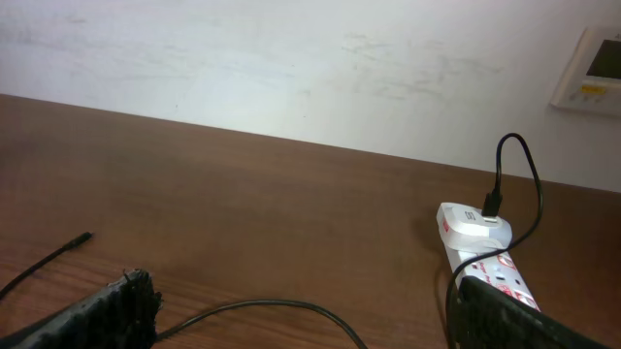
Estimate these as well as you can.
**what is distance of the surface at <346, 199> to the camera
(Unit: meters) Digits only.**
0.470

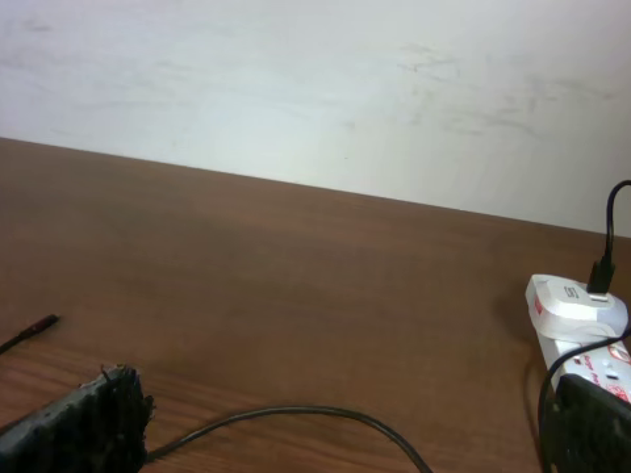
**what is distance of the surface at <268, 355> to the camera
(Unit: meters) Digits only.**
0.341

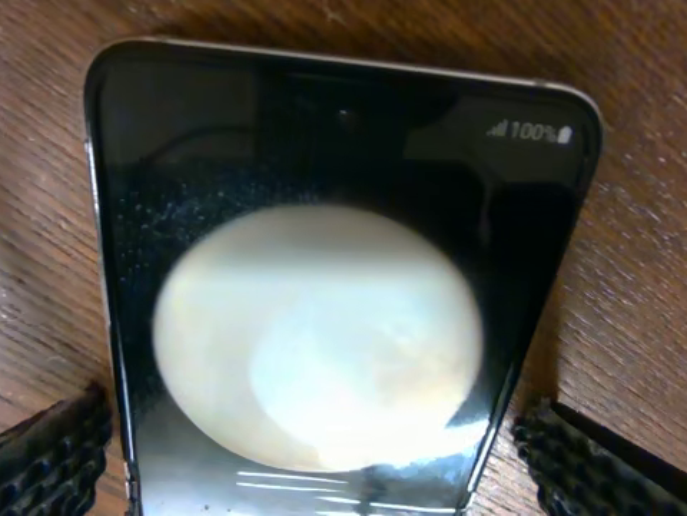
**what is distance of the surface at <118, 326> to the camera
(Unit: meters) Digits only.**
0.082

